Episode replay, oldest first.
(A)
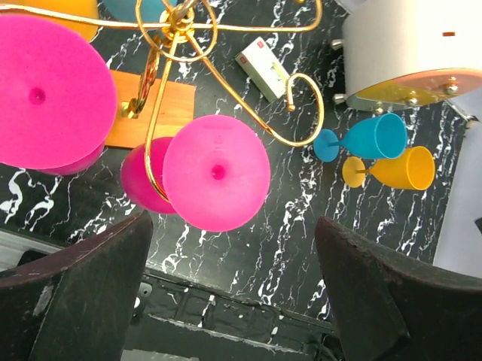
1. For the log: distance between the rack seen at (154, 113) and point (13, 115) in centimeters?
~7.4 cm
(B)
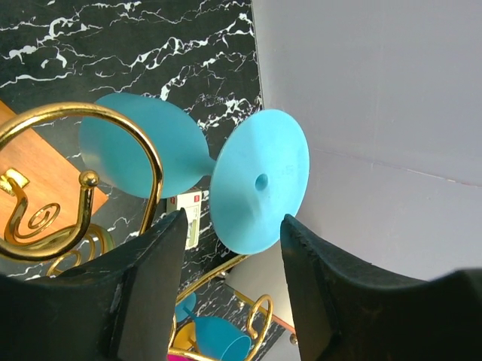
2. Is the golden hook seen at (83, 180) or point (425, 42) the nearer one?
The golden hook seen at (83, 180)
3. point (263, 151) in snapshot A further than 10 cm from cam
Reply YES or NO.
YES
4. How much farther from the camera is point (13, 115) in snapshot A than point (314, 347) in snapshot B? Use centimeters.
5.6 cm
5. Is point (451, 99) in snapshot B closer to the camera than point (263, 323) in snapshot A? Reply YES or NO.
YES
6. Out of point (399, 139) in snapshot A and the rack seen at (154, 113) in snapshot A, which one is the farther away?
Point (399, 139) in snapshot A
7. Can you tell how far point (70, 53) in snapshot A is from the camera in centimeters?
~15.0 cm
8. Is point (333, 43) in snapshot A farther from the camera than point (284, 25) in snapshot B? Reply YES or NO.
YES
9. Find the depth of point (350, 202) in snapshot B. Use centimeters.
~65.8 cm
